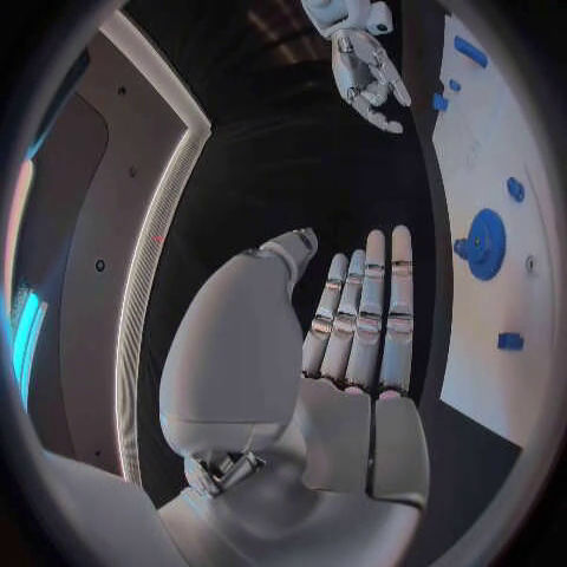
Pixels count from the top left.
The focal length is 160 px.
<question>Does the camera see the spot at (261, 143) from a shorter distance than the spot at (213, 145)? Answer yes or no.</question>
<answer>Yes.</answer>
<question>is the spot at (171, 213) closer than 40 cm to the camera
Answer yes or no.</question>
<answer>No.</answer>
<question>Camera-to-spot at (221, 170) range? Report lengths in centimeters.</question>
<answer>87.7</answer>
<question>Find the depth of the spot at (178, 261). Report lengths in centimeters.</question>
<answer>76.6</answer>
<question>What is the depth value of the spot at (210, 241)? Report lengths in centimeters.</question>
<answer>70.8</answer>
